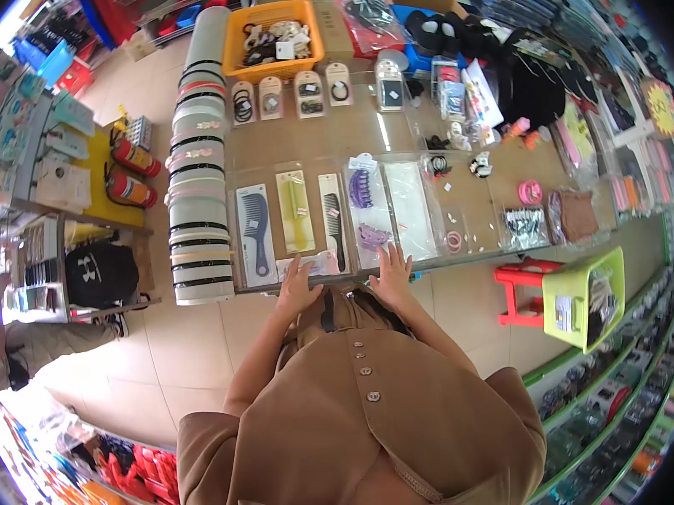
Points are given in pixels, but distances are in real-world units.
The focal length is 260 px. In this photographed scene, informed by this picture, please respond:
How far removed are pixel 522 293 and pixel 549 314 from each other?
2.667 ft

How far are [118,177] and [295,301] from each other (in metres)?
1.230

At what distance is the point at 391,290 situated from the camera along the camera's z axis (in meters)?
0.498

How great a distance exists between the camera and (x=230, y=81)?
59.5 centimetres

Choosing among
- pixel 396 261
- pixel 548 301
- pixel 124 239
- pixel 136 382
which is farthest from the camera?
pixel 136 382

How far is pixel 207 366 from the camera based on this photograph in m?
1.285

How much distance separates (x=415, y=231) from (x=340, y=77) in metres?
0.487

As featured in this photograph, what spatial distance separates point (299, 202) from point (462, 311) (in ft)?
4.099

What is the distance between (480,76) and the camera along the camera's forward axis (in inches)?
21.94

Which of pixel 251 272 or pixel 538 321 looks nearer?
pixel 251 272

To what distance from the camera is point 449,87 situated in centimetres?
63.4

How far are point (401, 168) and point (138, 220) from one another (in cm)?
147.7

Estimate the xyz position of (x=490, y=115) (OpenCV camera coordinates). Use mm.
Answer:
(464, -405, 589)

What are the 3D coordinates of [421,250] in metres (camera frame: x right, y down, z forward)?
(0.222, -0.004, 0.653)

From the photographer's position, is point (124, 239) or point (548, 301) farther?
point (124, 239)

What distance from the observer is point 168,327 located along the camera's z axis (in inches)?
49.16

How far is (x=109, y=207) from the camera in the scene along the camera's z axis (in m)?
0.885

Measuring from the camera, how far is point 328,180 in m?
0.652

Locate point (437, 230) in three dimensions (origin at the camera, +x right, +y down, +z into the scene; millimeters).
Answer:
(266, -59, 647)

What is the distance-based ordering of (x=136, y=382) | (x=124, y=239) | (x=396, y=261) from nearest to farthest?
1. (x=396, y=261)
2. (x=124, y=239)
3. (x=136, y=382)

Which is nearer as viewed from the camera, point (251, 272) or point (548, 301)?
point (251, 272)

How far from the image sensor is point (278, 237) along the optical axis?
63.1 cm

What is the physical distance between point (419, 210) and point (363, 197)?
15.8cm
